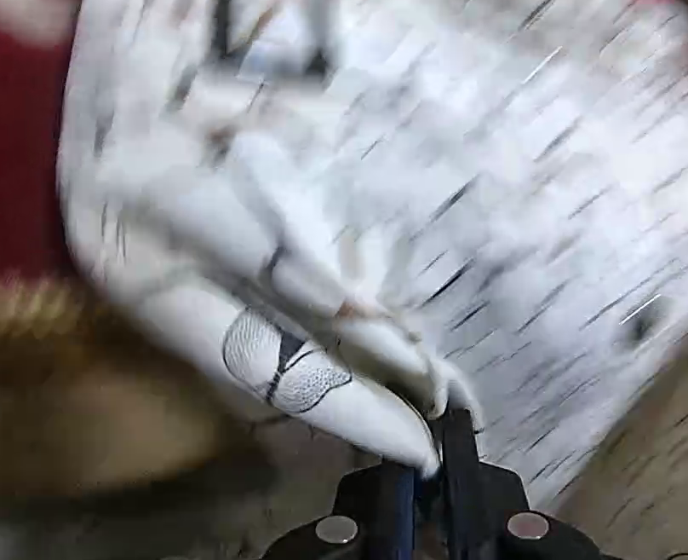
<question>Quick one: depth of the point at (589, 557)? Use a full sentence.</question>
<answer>The point at (589, 557) is at a depth of 62 mm.</answer>
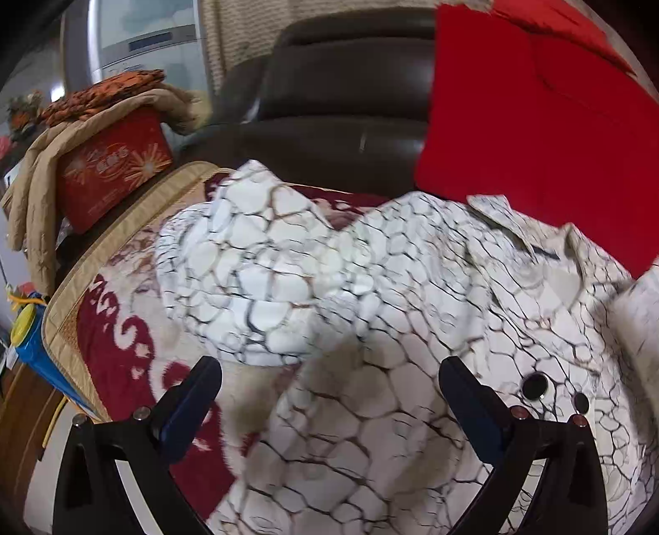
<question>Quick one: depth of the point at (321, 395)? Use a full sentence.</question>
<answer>The point at (321, 395) is at a depth of 119 mm.</answer>
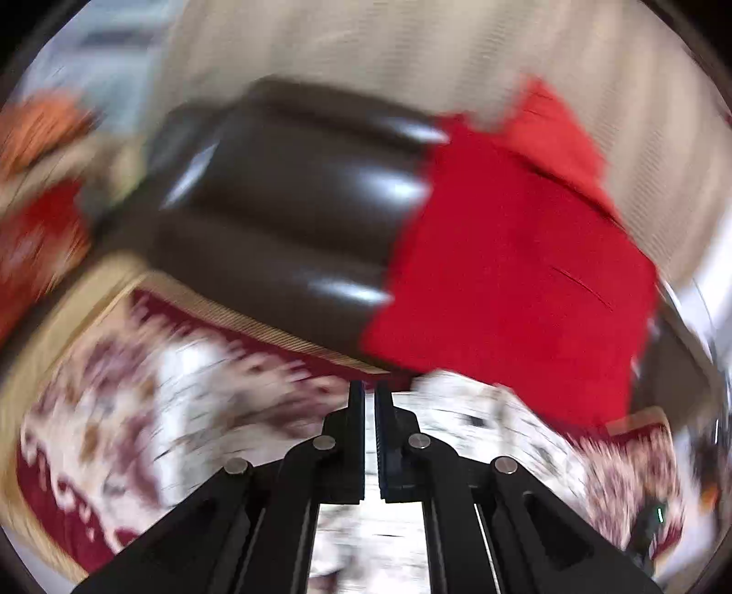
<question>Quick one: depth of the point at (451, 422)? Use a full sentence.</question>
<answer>The point at (451, 422) is at a depth of 339 mm.</answer>
